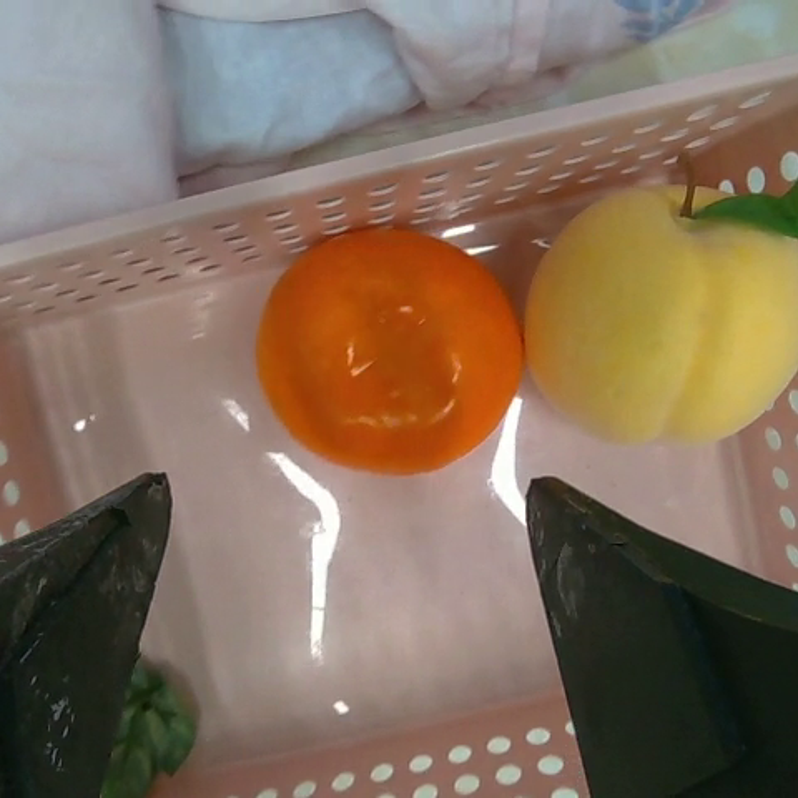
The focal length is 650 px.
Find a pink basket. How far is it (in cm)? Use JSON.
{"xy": [349, 622], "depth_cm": 25.7}
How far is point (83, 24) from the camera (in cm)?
17.4
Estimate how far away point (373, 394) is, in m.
0.20
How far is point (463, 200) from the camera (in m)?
0.21
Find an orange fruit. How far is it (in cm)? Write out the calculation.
Pixel: (389, 353)
Edge pixels: (261, 319), (517, 383)
Size in pixels = √((517 - 261)² + (383 - 319)²) = 264 px
Physical size ≈ 8.5 cm
Distance = focal length · physical size / size in pixels = 650 · 8.5 / 264 = 20.9 cm
